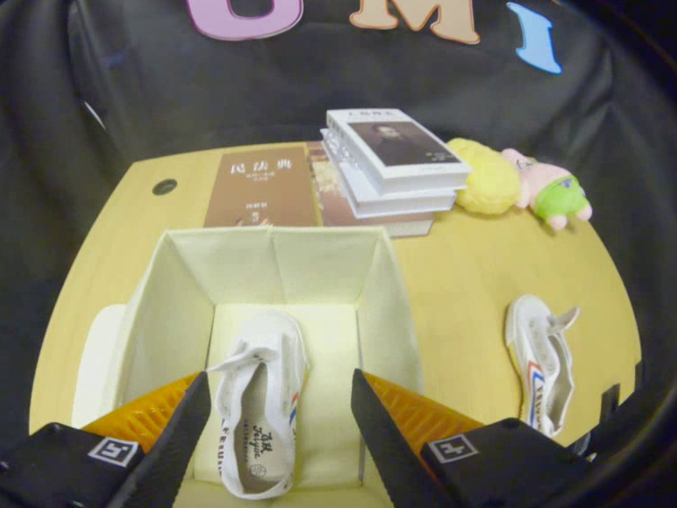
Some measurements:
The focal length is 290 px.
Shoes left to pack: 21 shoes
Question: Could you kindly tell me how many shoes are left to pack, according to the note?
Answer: 21 shoes

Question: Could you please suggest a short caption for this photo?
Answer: Packing white shoes into a box

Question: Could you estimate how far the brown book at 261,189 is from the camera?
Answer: Approx. 46.7 cm.

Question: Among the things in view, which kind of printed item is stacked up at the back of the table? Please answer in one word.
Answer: Books

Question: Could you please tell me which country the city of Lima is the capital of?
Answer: Peru

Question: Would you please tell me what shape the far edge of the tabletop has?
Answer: The far edge of the tabletop is curved.

